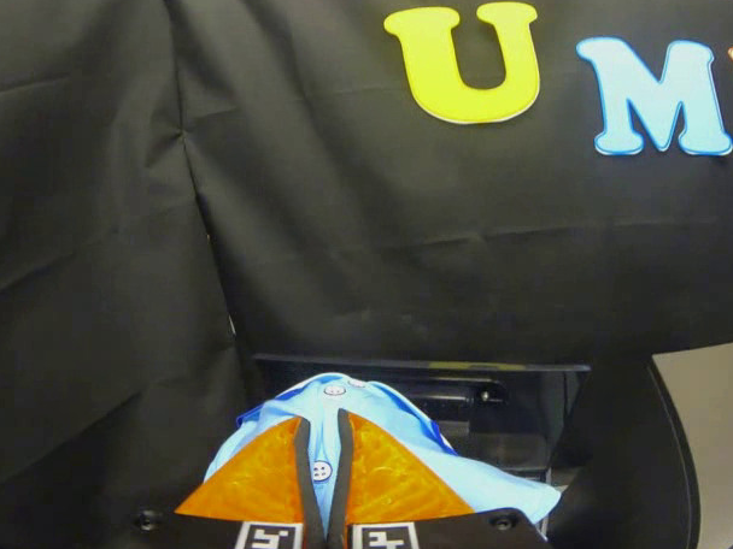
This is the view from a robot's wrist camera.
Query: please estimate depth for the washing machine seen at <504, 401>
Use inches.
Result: 14.9in.
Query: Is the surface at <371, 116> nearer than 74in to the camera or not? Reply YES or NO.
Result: YES.
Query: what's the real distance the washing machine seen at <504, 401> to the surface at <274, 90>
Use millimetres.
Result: 761mm.
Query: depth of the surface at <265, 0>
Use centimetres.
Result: 63.3cm.
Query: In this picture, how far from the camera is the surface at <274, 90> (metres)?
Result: 0.722m.
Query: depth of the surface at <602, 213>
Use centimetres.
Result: 75.7cm.
